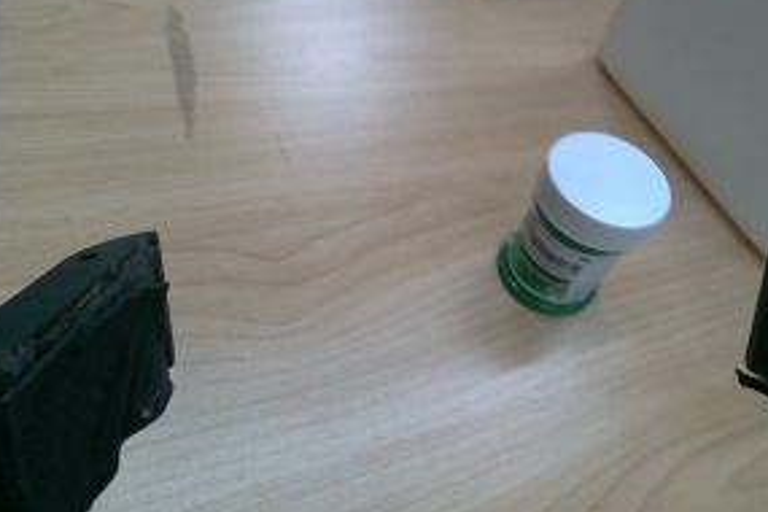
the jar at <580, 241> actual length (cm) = 6.3
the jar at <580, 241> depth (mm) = 178
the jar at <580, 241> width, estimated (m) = 0.032
